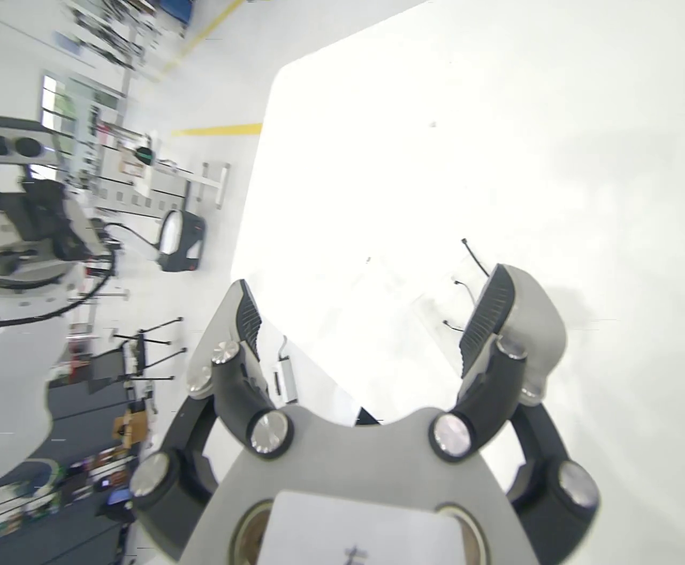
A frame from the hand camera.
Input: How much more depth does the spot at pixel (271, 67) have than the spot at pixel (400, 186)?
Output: Around 1729 millimetres
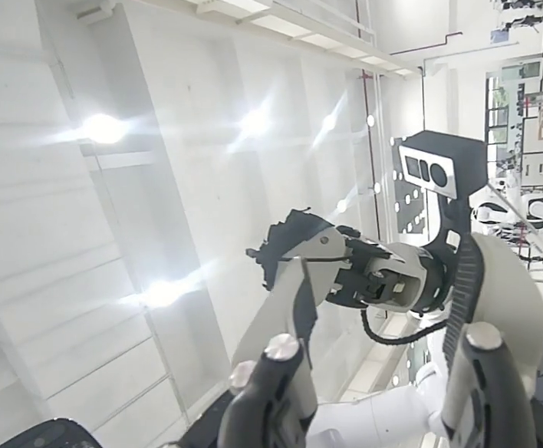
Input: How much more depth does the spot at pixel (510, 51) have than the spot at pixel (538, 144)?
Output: Around 1888 millimetres
